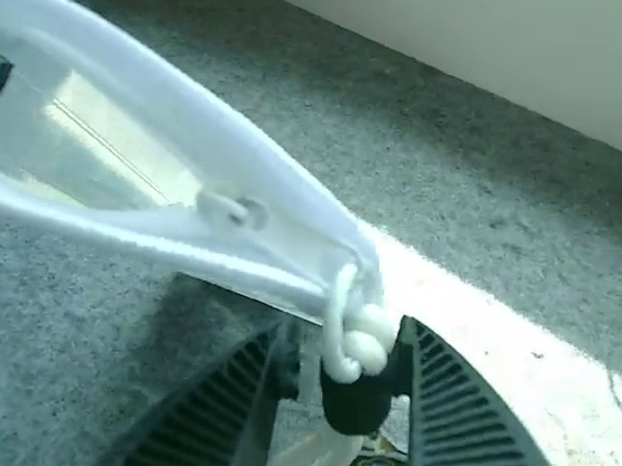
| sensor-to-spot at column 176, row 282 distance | 11.6 inches |
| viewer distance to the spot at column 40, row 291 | 11.3 inches |
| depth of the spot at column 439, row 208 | 13.3 inches |
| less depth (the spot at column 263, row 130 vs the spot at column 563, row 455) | the spot at column 563, row 455 |
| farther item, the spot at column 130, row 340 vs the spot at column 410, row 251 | the spot at column 410, row 251 |
